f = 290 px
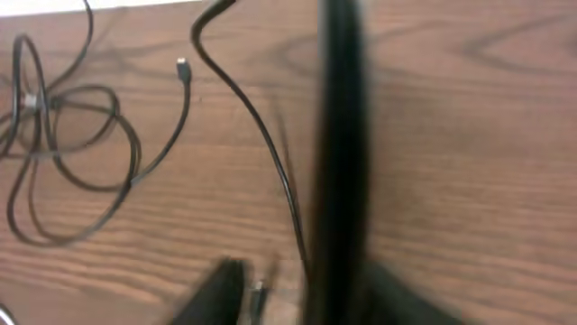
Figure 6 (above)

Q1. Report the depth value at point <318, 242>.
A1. 236 mm

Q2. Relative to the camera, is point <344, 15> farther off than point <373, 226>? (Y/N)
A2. Y

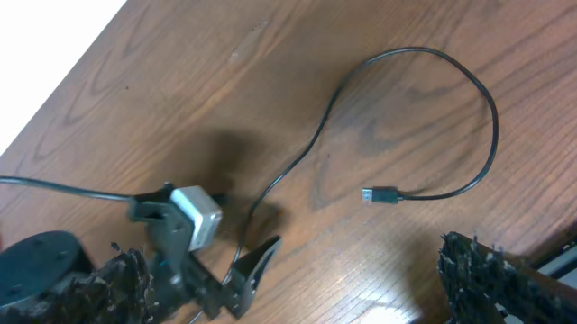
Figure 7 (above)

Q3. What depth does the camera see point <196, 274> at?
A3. 262 mm

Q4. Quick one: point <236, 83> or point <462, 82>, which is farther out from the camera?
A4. point <236, 83>

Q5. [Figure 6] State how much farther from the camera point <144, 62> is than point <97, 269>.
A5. 93 mm

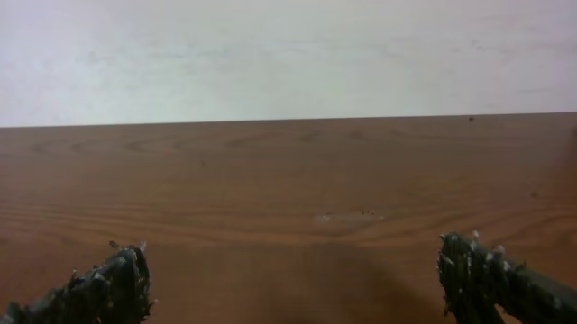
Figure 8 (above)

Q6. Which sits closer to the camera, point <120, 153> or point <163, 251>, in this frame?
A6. point <163, 251>

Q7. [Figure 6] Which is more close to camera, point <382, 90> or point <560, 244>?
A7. point <560, 244>

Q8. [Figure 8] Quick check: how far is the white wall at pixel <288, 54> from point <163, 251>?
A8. 400 mm

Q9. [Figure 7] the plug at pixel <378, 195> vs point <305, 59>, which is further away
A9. point <305, 59>

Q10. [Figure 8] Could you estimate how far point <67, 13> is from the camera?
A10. 536 mm

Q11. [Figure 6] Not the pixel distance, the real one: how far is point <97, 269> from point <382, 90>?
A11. 307 mm

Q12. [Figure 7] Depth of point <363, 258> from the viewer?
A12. 331 mm

